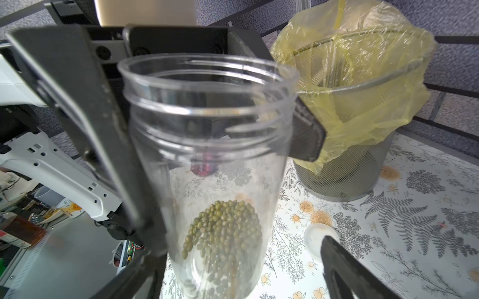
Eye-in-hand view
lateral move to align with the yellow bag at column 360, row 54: Right: 23.7cm
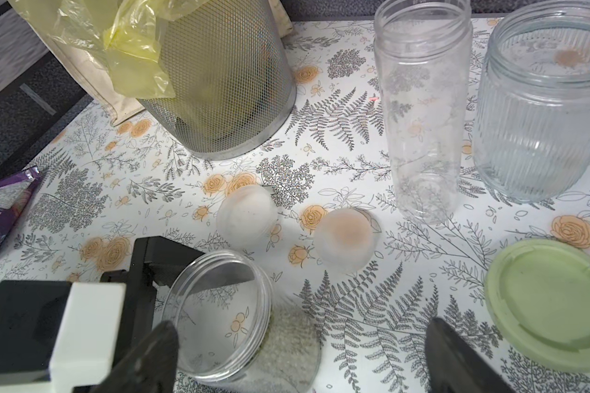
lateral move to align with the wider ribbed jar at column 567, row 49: Right: 17.5cm
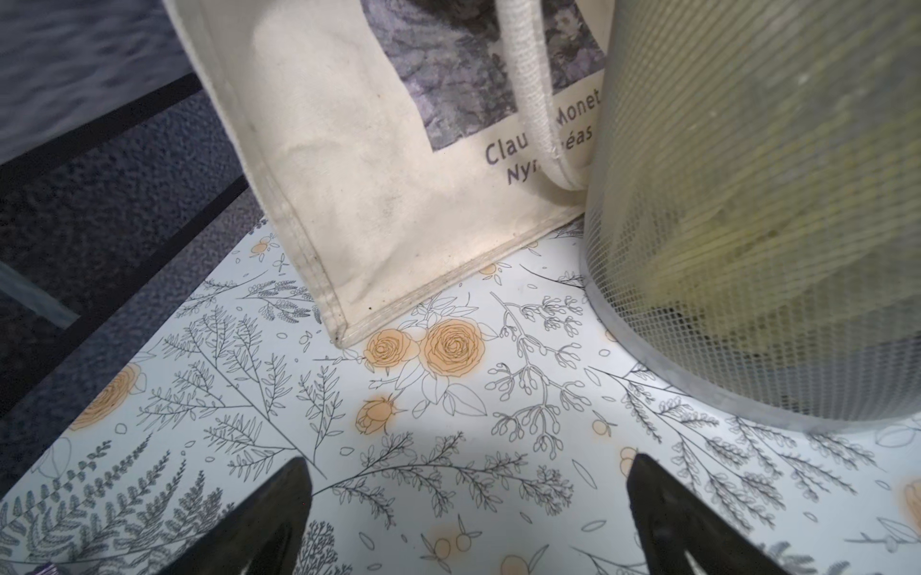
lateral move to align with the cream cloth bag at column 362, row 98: Left: 5.1cm
